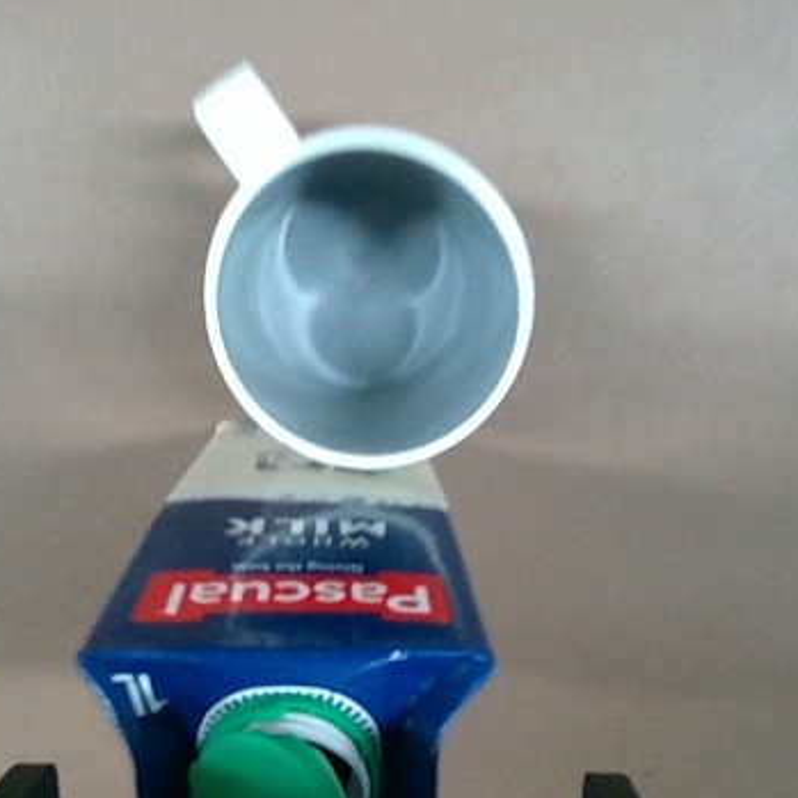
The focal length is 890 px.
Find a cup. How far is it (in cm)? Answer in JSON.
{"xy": [364, 298], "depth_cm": 30.7}
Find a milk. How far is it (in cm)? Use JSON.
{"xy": [293, 705], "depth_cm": 14.6}
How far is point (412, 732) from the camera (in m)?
0.15
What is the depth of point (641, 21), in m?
0.29
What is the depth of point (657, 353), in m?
0.32
